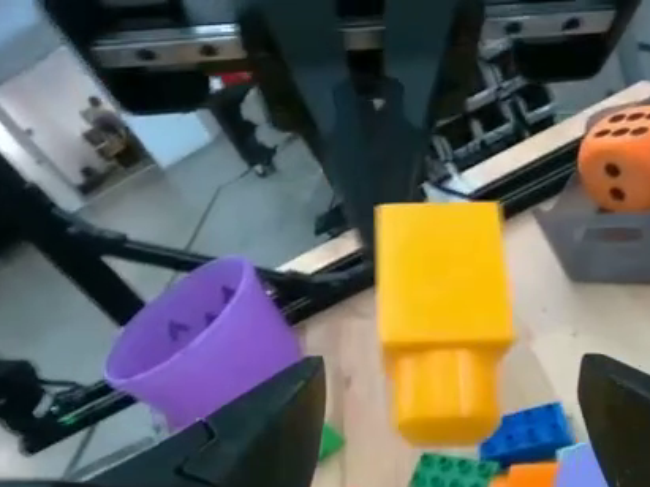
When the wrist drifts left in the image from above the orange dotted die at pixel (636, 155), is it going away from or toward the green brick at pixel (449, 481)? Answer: Toward.
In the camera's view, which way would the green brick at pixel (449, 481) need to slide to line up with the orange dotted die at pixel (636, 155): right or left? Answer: Right.
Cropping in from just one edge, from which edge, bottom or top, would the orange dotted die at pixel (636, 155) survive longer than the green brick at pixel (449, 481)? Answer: Bottom.
